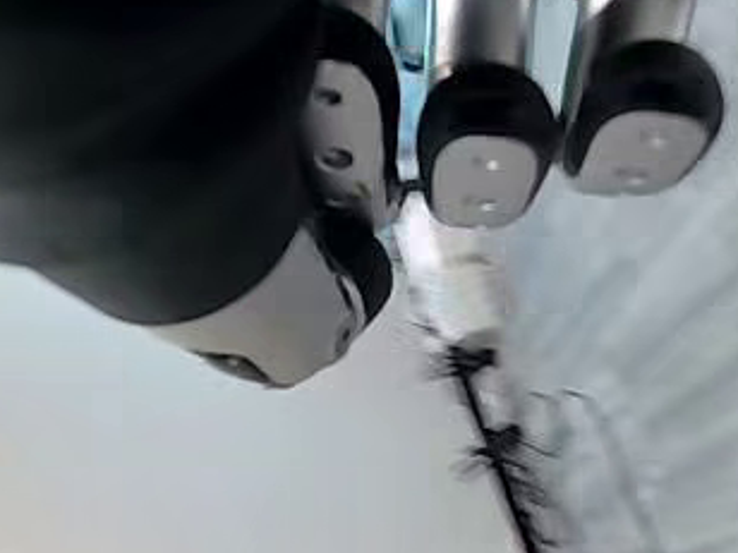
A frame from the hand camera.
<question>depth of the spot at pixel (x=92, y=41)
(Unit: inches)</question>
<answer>The camera is 2.3 in from the spot at pixel (x=92, y=41).</answer>
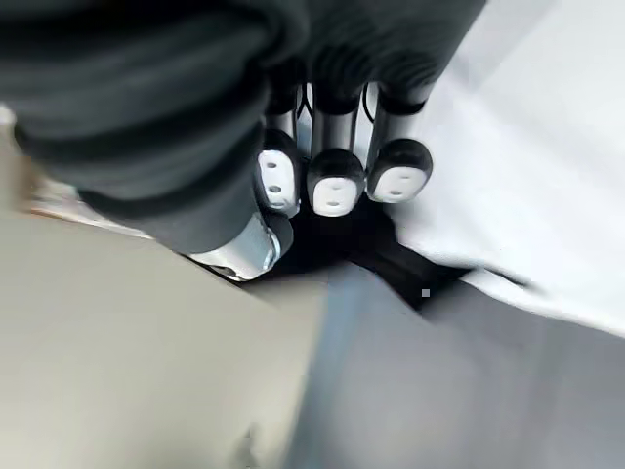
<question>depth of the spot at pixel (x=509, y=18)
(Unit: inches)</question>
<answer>The camera is 4.9 in from the spot at pixel (x=509, y=18).</answer>
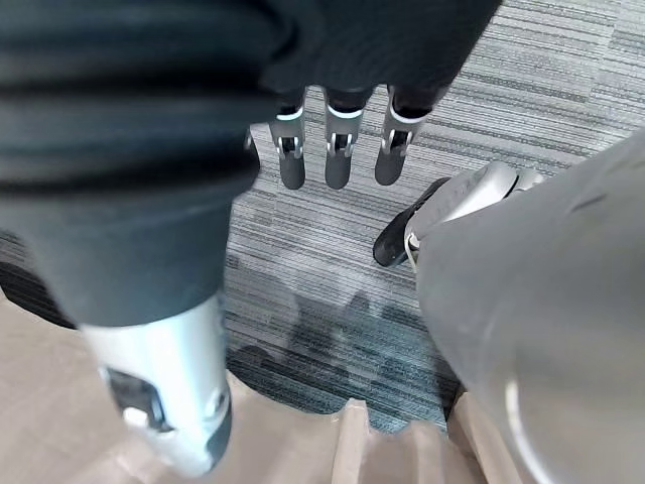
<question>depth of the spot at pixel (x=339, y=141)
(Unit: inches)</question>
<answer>The camera is 6.2 in from the spot at pixel (x=339, y=141).</answer>
